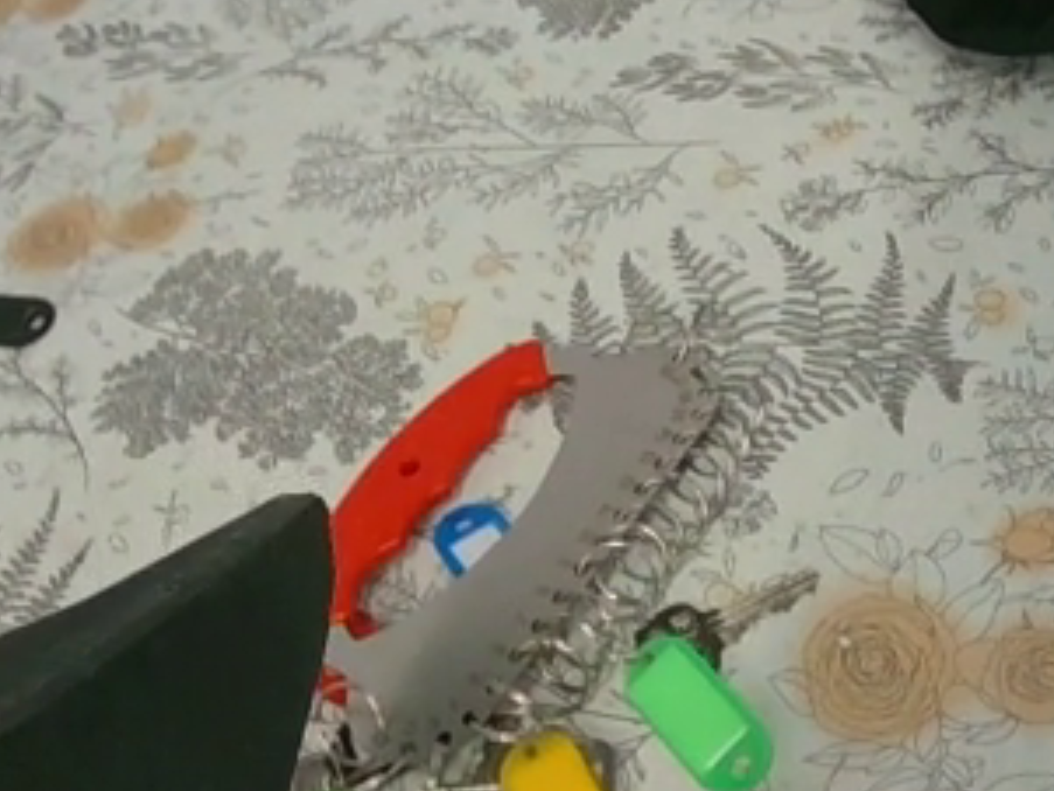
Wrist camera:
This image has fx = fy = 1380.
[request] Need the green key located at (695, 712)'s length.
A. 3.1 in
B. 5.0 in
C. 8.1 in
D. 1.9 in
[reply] D. 1.9 in
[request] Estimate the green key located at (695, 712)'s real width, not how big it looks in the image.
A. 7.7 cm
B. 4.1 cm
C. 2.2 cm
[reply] C. 2.2 cm
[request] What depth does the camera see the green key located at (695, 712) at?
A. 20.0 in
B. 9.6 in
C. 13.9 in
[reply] C. 13.9 in
